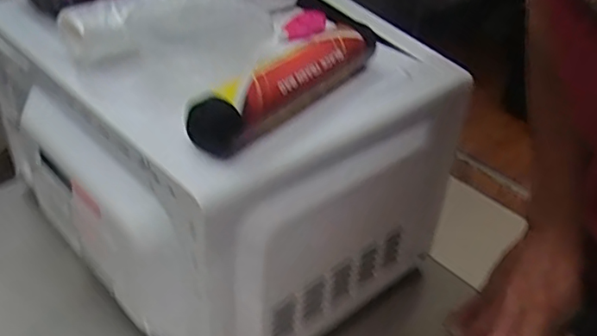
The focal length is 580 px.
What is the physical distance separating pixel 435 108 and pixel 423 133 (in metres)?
0.028

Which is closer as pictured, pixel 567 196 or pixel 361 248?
pixel 361 248

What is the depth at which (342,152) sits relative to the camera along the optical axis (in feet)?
1.456

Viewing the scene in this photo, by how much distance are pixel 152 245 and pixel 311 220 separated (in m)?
0.119

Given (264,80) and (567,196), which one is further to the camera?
(567,196)

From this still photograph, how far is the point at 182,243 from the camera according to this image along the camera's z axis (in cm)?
41.1

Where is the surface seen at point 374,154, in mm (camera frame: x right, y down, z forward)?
(60, -11, 459)

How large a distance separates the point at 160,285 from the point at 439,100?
276 millimetres

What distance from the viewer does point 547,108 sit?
55.7cm

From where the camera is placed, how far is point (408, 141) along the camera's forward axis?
47.9 centimetres

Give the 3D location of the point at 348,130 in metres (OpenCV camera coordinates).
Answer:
(0.039, -0.029, 0.451)

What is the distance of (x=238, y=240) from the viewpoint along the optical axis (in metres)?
0.394

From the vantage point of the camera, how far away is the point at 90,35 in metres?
0.468

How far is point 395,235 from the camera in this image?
21.31 inches

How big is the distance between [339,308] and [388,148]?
0.548 ft

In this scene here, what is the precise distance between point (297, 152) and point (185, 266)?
0.370ft

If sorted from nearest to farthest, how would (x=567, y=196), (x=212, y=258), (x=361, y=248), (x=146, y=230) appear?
1. (x=212, y=258)
2. (x=146, y=230)
3. (x=361, y=248)
4. (x=567, y=196)

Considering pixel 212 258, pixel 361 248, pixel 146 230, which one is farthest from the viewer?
pixel 361 248

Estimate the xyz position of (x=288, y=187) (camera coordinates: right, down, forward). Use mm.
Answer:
(-7, 14, 412)

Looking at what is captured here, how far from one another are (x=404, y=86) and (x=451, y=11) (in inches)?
77.91

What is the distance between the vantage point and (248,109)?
1.259 feet

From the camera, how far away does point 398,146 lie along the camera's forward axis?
0.472 m

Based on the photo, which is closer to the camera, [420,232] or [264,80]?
[264,80]
